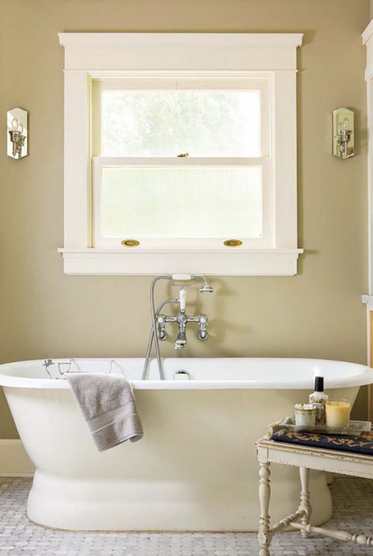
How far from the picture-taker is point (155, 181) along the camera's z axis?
10.4 feet

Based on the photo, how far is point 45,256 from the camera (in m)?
3.11

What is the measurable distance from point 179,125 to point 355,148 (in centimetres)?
96

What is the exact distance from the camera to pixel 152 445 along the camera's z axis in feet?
7.77

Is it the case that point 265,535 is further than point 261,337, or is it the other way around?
point 261,337

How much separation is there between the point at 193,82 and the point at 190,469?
2.01 m

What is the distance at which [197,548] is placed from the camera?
2.28 m

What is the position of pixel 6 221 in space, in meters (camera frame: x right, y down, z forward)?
(-0.96, -0.30, 3.12)

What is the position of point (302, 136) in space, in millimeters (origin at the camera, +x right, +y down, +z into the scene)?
(623, -757, 3112)

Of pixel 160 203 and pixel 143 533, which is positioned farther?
pixel 160 203

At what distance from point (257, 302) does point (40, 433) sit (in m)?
1.31

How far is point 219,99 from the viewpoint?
320cm

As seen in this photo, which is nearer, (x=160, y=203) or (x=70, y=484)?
(x=70, y=484)

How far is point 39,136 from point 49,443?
5.33ft

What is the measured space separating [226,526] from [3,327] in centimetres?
154

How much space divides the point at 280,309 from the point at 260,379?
1.37 ft

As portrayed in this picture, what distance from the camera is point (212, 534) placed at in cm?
240

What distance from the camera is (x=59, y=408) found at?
2.33 m

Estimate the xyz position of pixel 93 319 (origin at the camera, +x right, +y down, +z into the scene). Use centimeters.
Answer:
(-50, 22, 311)

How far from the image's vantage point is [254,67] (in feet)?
10.1

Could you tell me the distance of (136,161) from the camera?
125 inches
